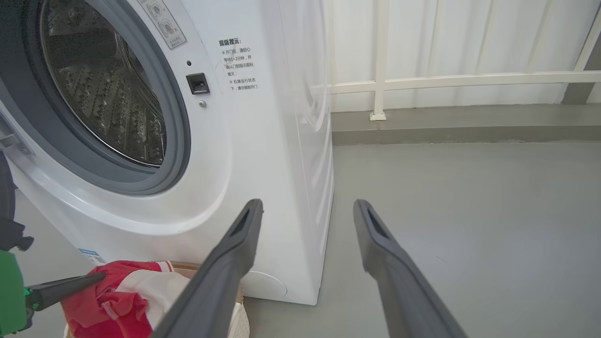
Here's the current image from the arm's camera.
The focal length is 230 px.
Find the distance between the point at (x=91, y=211) and the point at (x=502, y=190). Use inches.
Answer: 43.6 in
Find the distance between the point at (x=430, y=97) and the point at (x=166, y=77). Use inches.
Answer: 49.2 in
Find the distance between the point at (x=276, y=17) and the point at (x=479, y=206). Use inches.
Answer: 30.0 in
the depth at the point at (x=91, y=211), in inches?
Answer: 17.9 in
what depth is the point at (x=276, y=17) at
Use inches.
Answer: 8.9 in
Relative to the camera, is the point at (x=166, y=77) nearer than the point at (x=430, y=97)?
Answer: yes
depth from camera for the point at (x=502, y=190)
Use inches.
Answer: 28.4 in
